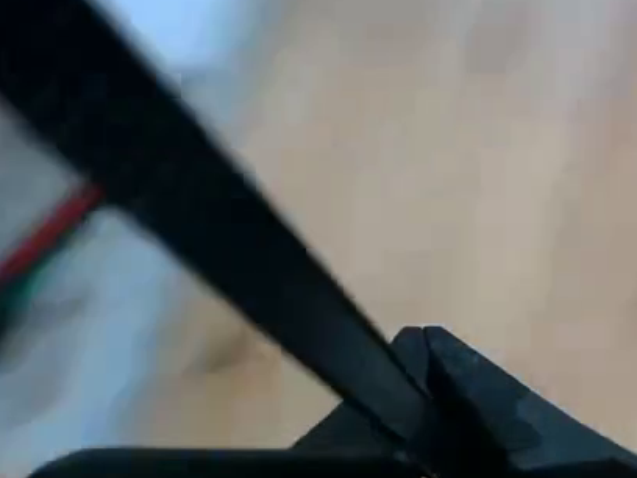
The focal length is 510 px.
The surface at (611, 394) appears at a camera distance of 7.4 inches.
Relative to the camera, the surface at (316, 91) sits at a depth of 6.8 inches.
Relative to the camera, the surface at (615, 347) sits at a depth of 7.6 inches.
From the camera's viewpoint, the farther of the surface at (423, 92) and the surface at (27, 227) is the surface at (423, 92).
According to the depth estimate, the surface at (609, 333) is 7.6 inches from the camera.
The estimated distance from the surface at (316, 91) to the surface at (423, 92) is 1.6 inches.
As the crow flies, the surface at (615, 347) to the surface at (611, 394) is 0.7 inches.
